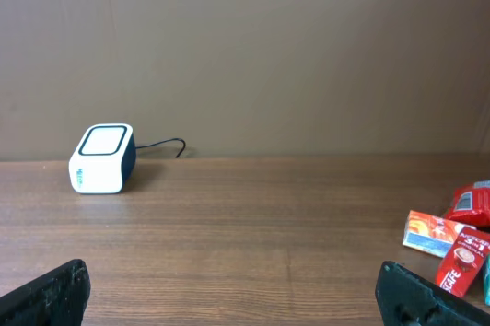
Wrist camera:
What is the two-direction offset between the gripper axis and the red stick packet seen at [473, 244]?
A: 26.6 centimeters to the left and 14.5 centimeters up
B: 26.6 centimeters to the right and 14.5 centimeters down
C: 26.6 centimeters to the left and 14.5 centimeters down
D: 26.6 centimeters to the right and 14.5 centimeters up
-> B
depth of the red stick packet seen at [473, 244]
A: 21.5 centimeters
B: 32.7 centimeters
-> B
